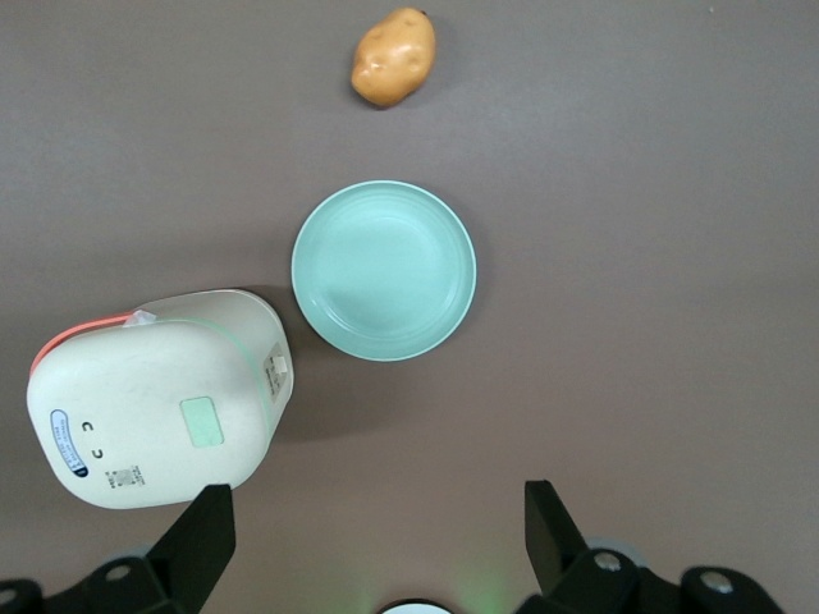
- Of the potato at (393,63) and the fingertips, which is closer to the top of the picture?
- The potato at (393,63).
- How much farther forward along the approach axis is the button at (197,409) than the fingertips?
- 23.7cm.
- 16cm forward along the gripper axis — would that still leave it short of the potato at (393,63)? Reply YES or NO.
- YES.
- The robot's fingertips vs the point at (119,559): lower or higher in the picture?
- Higher.
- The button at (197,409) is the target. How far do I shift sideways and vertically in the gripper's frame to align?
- Left by 16.8cm, down by 6.1cm.
